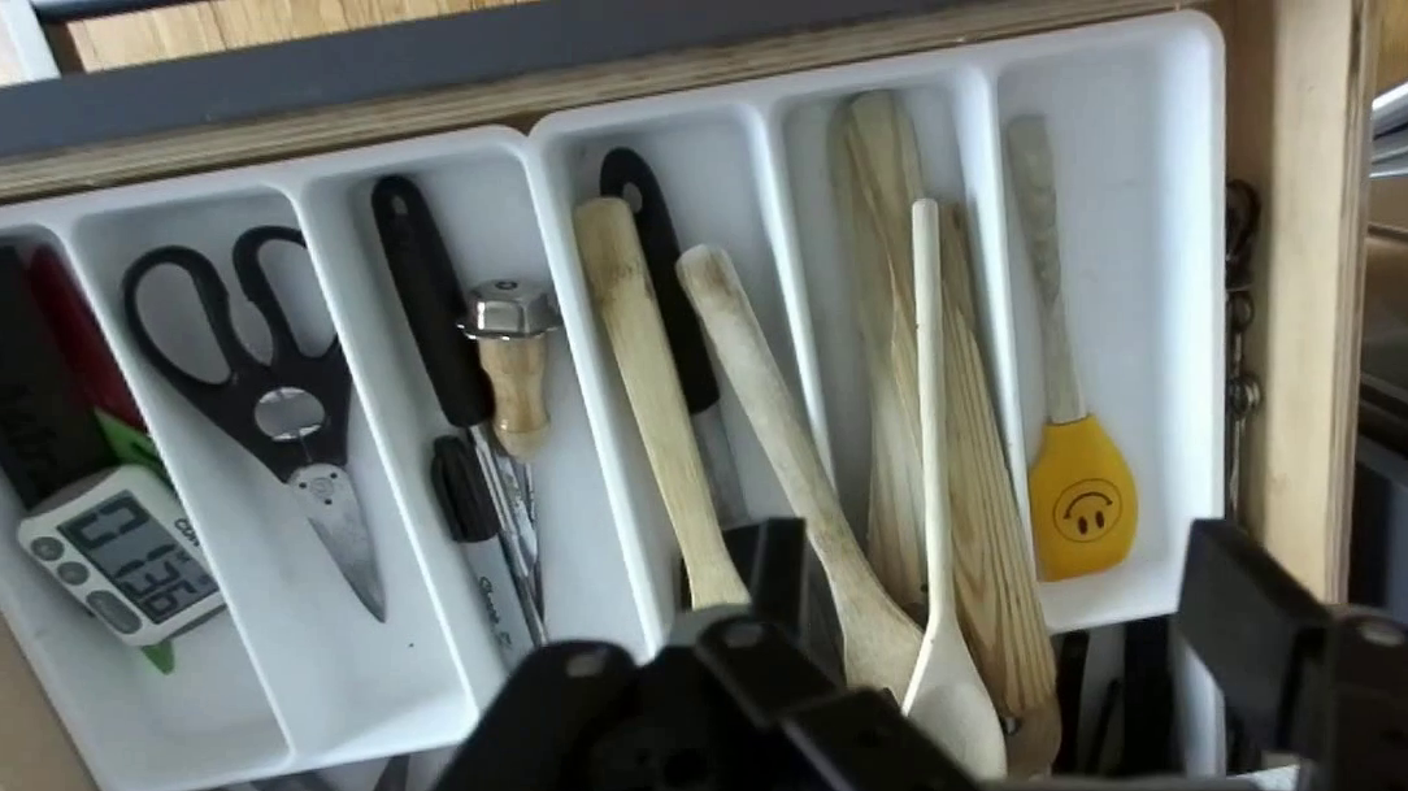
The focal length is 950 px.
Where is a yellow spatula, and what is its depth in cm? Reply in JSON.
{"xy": [1085, 505], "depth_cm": 49.0}
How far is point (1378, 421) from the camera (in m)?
0.461
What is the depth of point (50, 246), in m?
0.402
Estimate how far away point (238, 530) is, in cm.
44.8
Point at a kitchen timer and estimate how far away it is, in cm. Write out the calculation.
Pixel: (122, 553)
Endpoints: (76, 481), (163, 642)
Apparent size = √((163 - 76)² + (642 - 481)²) = 183 px
Real size ≈ 8.7 cm
Depth = focal length × real size / apparent size = 950 × 8.7 / 183 = 45.2 cm
